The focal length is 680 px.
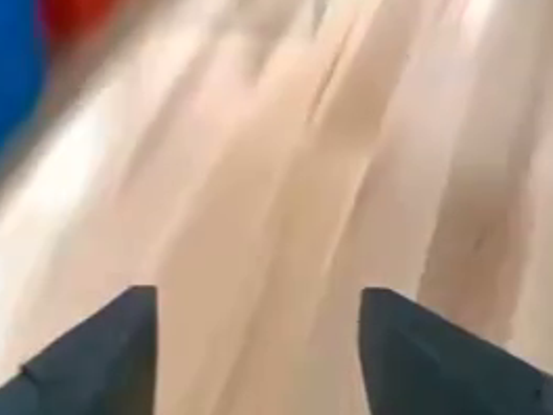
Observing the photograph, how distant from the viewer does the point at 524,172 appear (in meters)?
0.388

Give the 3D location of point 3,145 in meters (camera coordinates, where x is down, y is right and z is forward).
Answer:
(-0.043, -0.189, 0.450)

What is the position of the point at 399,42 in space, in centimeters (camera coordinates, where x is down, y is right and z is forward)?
(-11.5, 8.4, 48.4)

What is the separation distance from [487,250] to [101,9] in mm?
382

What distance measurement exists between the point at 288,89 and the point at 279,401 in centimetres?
22.8

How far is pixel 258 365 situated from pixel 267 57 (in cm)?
24.9

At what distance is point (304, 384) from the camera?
1.020 feet

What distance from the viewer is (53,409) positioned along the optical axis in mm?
64

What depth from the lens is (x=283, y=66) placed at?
18.93 inches

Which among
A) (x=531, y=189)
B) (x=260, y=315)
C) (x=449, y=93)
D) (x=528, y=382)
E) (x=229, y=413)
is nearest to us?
(x=528, y=382)

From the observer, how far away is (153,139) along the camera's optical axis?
17.35 inches

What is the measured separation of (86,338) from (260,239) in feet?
0.954

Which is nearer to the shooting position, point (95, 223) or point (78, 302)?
point (78, 302)

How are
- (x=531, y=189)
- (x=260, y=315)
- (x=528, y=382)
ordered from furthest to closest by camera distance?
(x=531, y=189), (x=260, y=315), (x=528, y=382)

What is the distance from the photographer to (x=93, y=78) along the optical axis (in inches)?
19.56

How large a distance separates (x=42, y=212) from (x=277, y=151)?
0.488 ft

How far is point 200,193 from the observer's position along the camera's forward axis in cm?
40.1

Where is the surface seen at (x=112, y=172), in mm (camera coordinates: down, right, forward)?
(-22, -105, 422)

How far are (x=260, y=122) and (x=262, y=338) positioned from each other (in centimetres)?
16.3

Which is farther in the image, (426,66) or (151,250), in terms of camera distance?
(426,66)

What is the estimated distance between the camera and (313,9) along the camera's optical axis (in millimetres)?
527

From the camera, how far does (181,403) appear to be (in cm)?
30.9

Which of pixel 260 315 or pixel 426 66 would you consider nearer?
pixel 260 315
